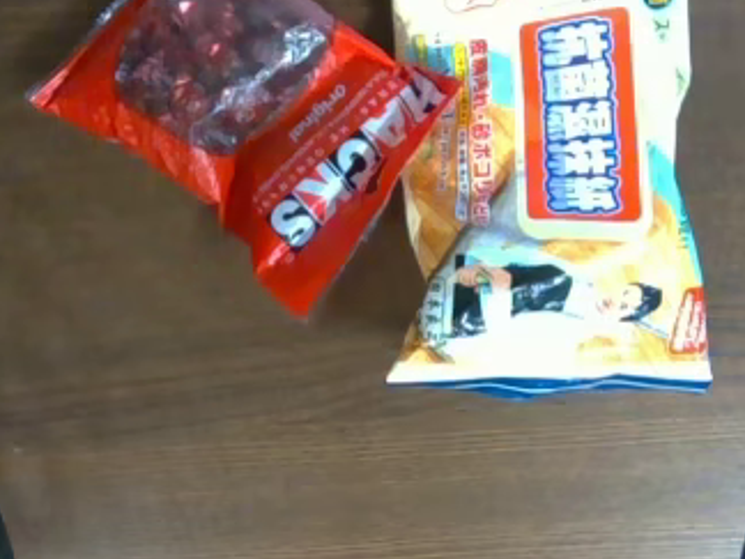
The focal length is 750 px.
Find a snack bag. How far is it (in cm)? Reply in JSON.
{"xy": [221, 77], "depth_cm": 29.9}
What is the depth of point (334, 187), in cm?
29.5
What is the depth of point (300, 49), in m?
0.30
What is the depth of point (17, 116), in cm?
33.7
